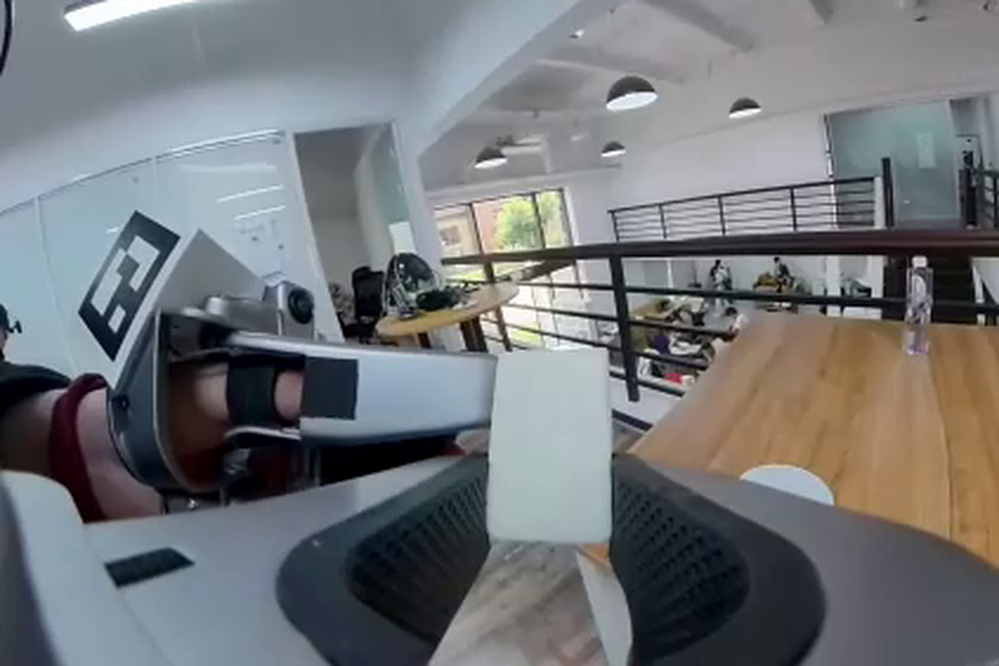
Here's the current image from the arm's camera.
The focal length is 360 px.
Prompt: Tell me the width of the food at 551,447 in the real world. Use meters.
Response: Probably around 0.038 m.

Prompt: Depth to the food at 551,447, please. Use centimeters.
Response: Depth: 10.5 cm.

